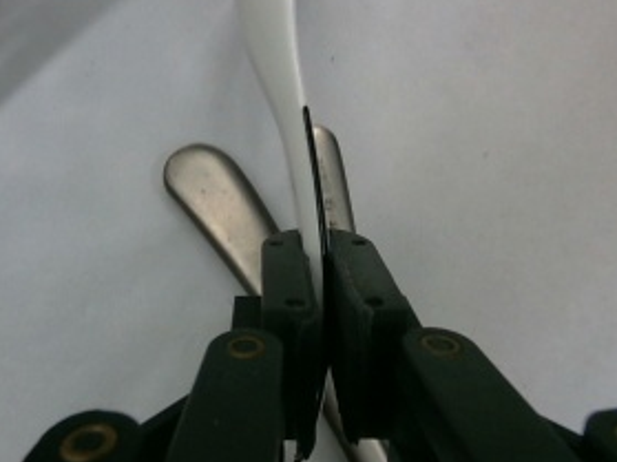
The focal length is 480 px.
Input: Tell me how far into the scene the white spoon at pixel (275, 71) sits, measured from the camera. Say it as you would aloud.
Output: Twelve centimetres.
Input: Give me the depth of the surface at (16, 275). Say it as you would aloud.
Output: Eleven centimetres.
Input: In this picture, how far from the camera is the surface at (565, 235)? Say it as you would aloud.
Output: Fourteen centimetres.
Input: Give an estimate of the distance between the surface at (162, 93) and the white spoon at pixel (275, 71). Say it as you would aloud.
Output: Three centimetres.
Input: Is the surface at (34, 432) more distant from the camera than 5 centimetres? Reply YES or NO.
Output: YES.
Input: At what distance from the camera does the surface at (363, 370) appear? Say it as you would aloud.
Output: Eight centimetres.
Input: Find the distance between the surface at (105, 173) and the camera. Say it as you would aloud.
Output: Twelve centimetres.
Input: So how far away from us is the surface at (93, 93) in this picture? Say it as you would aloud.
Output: Twelve centimetres.
